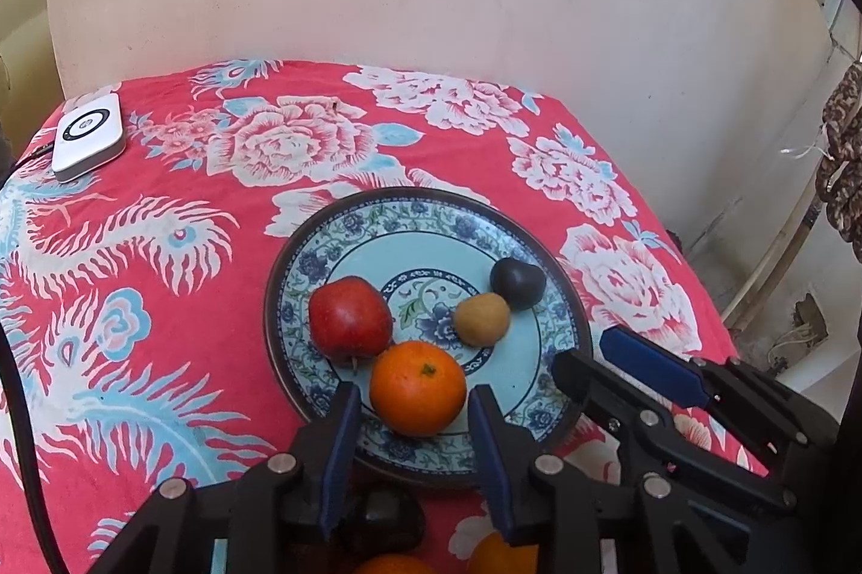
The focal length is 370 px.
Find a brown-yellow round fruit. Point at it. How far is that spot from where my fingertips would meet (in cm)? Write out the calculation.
Where the fingertips would meet: pixel (409, 395), depth ≈ 13.1 cm
Brown-yellow round fruit: pixel (481, 318), depth ≈ 15.0 cm
Ahead = object depth - fingertip depth = 15.0 - 13.1 = 1.9 cm
Right of the fingertips ≈ 3.0 cm
Down from the fingertips ≈ -2.7 cm
Total distance = √(ahead² + right² + down²) = √(1.9² + 3.0² + (-2.7)²) = 4.5 cm
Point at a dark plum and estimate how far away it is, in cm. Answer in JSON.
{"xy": [518, 282], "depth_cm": 16.5}
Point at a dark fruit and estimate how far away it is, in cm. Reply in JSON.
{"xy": [382, 520], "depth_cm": 9.9}
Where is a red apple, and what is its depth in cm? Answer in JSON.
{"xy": [349, 324], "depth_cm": 12.6}
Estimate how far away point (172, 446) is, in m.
0.110
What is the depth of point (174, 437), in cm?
11.2
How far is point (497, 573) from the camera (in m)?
0.092
